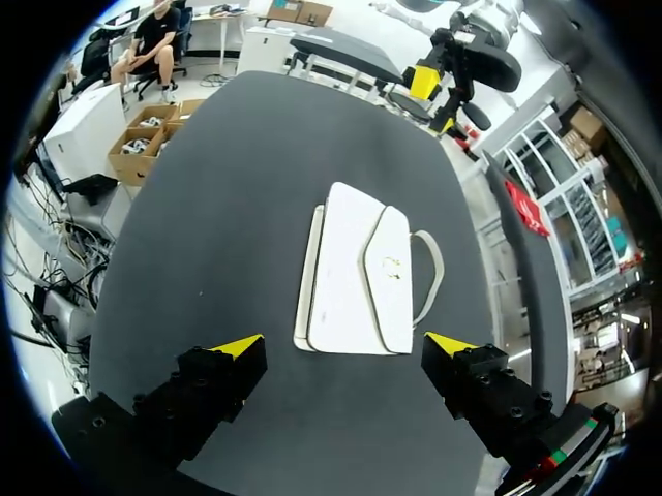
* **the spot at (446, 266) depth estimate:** 15.4 inches
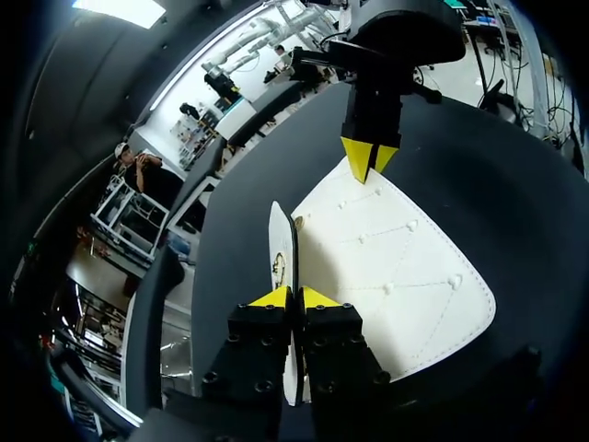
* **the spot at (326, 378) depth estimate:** 1.9 inches
